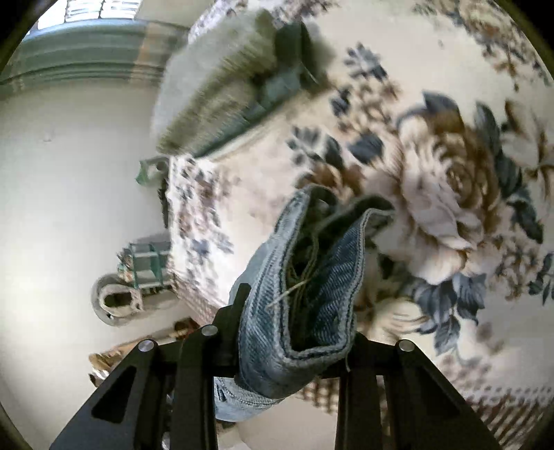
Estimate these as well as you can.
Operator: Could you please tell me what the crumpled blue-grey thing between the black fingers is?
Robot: It is a bunched-up piece of fabric, possibly a garment.
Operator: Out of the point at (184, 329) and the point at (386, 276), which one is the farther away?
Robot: the point at (184, 329)
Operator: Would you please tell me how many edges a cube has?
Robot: Twelve edges.
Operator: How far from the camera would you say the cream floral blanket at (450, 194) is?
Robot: roughly 0.165 metres
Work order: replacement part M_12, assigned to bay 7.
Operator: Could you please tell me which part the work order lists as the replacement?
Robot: M_12
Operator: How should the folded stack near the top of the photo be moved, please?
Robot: Support it from underneath, keeping it level.
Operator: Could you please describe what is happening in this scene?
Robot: A gripper with two black fingers is over a bed, at a crumpled blue-grey piece of fabric. The bed has a cream cover with a flower and leaf pattern, and a folded stack of cloth rests on it. Part of the room's floor and some other items can be seen off to the left.
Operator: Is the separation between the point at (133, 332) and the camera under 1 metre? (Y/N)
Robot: N
